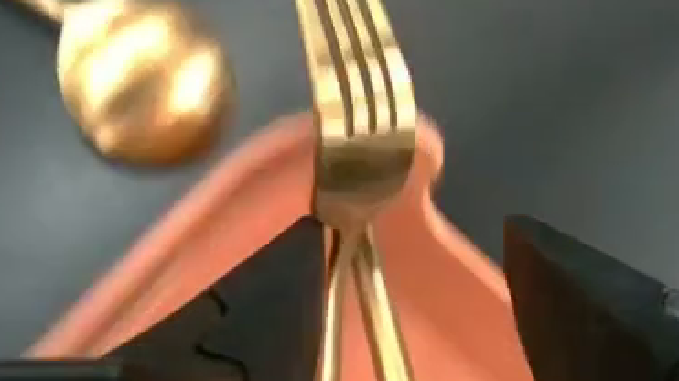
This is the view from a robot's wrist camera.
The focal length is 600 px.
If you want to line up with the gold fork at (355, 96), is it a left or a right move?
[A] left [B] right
[A] left
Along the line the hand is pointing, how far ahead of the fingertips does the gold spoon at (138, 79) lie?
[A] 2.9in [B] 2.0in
[A] 2.9in
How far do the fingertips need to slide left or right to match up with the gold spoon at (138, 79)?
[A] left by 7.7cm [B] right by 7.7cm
[A] left by 7.7cm
